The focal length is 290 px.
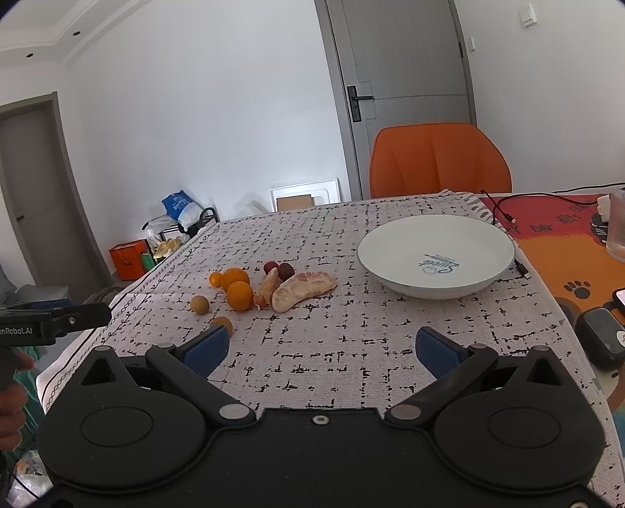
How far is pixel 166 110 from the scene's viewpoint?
1.759 meters

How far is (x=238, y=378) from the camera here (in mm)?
260

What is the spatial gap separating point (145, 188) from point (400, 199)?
7.339 feet

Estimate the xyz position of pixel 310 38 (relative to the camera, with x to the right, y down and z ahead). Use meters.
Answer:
(-0.067, -1.374, 1.448)

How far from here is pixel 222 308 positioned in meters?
0.380

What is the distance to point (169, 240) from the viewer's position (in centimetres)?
209.6

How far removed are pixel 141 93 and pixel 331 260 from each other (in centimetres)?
229.8

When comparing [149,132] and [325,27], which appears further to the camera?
[149,132]

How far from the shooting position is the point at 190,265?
0.529 m

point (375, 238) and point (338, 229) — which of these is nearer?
point (375, 238)

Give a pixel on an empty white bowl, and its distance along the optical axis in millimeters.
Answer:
[436,256], 387 millimeters

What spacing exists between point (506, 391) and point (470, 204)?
0.558m

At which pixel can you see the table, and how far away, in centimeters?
[352,360], 26.0 centimeters

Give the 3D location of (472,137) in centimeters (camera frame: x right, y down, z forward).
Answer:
(50.3, -40.0, 81.4)

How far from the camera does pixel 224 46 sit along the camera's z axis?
4.960ft

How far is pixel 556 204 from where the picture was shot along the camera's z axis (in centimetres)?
49.1

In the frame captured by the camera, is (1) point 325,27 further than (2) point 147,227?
No

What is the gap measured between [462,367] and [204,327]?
1.105ft

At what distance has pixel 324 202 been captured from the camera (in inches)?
75.95
